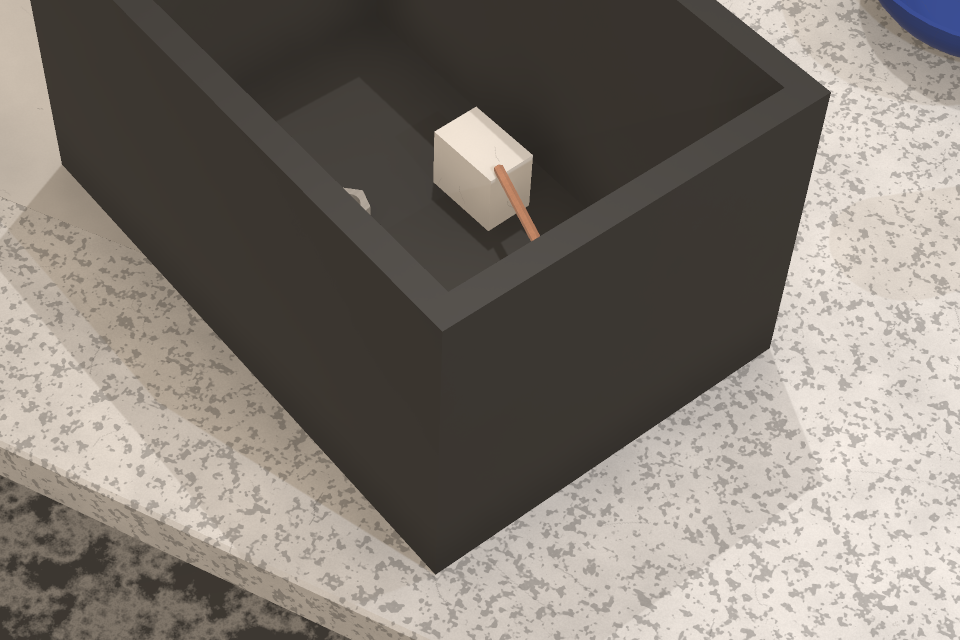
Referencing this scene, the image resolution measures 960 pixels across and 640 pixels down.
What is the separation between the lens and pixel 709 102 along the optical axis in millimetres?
859

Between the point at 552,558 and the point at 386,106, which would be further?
the point at 386,106

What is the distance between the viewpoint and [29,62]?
104.4cm

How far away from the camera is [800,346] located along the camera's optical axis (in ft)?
3.100

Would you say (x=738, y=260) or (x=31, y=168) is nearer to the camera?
(x=738, y=260)

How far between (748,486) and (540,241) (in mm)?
199

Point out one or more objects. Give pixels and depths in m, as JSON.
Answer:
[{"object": "block", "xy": [474, 166], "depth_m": 0.956}]

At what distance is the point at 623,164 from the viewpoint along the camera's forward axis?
0.941 m

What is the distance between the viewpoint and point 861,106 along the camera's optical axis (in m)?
1.044

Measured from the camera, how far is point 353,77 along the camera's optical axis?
104.1 centimetres

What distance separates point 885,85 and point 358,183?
0.285 meters

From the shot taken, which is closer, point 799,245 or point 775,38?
point 799,245

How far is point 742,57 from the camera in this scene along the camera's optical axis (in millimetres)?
824

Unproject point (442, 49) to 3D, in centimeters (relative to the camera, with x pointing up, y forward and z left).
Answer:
(13.8, 102.8, 1.9)

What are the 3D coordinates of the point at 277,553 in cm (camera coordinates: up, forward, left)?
(-10.1, 86.6, 8.7)

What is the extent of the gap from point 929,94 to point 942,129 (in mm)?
25

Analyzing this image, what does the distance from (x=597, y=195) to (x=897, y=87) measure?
0.190m

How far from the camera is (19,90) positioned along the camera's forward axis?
103.1 cm
